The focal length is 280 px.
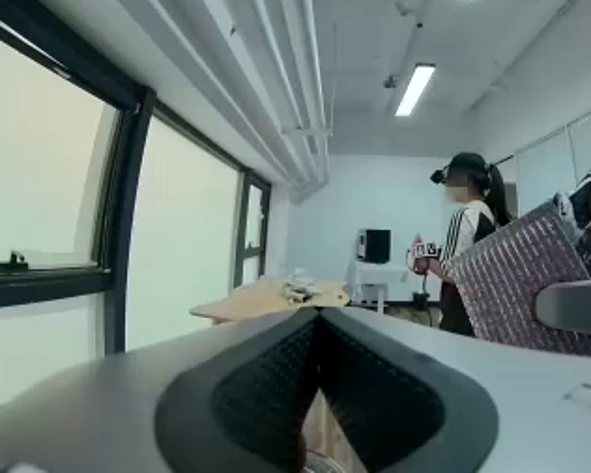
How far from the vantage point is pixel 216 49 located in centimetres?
118.2

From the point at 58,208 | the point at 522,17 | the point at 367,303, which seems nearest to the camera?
the point at 58,208

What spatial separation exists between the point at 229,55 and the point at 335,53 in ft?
7.31

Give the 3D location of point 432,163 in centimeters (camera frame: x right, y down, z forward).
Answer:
(235.8, -118.2, 437.2)

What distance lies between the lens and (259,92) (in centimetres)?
163.5

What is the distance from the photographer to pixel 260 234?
3735mm

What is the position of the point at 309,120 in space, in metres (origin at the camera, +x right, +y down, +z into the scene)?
(0.103, -0.897, 2.054)

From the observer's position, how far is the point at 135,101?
110.6cm

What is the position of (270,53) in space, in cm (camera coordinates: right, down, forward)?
(-13.4, -86.6, 115.7)

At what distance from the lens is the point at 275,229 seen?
12.765 ft

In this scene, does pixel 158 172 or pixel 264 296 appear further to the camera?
pixel 264 296

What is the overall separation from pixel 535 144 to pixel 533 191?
627mm

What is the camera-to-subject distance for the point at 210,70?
1246 millimetres

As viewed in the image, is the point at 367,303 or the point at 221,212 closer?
the point at 221,212

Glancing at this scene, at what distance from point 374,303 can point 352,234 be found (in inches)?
45.64

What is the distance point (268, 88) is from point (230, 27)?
0.55 m

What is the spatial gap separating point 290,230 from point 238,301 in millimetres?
2902

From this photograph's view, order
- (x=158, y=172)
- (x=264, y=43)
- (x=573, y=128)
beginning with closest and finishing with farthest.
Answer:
(x=264, y=43)
(x=158, y=172)
(x=573, y=128)

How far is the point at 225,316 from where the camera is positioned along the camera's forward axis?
1.40 meters

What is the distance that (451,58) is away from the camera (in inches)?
110.14

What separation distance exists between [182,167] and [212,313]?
96.3 centimetres

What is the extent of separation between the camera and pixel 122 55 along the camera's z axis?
2.863ft

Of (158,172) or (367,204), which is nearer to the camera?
(158,172)
